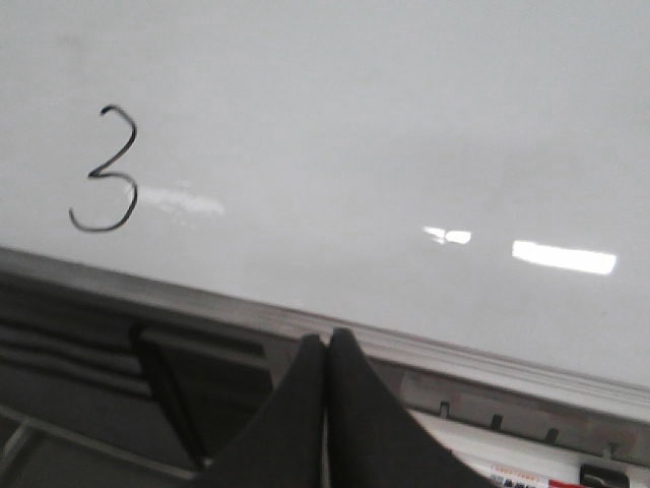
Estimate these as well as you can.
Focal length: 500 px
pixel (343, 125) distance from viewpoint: 0.30 m
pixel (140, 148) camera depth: 0.35 m
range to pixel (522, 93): 0.27 m
